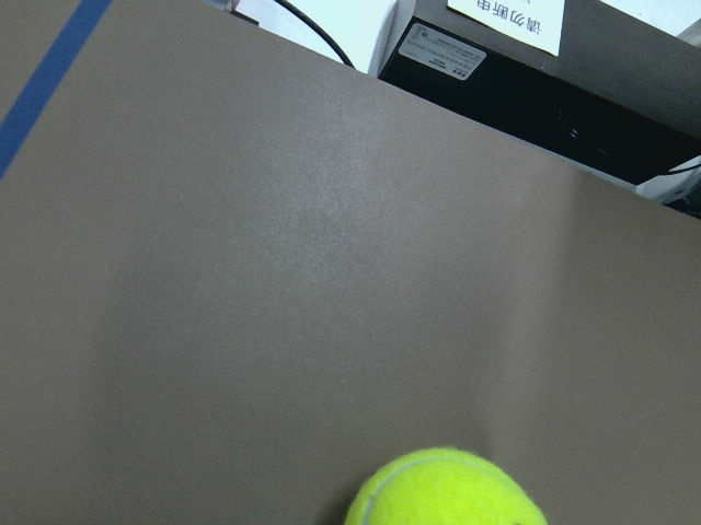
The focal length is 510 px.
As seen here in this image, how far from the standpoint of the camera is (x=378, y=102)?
0.20 meters

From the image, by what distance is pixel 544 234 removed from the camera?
199 millimetres

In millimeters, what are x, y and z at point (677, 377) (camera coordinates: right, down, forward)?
(130, 47, 200)

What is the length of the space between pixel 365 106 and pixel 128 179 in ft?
0.29

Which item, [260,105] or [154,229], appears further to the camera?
[260,105]

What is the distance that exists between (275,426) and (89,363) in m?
0.06

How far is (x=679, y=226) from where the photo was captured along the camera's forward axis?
0.743 feet

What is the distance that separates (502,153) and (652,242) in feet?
0.25

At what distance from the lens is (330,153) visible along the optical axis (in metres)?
0.18

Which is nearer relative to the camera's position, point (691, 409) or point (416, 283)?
point (416, 283)

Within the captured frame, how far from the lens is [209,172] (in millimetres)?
167

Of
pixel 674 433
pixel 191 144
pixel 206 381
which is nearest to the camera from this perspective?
pixel 206 381

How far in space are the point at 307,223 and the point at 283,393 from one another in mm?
56

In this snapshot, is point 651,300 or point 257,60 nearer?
point 257,60

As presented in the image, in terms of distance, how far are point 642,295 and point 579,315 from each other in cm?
3.4

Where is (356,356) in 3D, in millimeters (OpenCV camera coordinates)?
(2, 31, 162)

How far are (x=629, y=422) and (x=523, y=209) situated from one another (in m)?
0.09

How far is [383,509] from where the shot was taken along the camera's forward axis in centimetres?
12.2

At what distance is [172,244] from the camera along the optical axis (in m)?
0.16

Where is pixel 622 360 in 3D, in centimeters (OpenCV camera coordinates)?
(10.4, 3.8, 19.3)

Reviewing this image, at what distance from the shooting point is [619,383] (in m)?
0.19

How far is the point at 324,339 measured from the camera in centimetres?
16.0

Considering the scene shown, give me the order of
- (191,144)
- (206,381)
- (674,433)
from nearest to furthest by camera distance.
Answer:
(206,381)
(191,144)
(674,433)
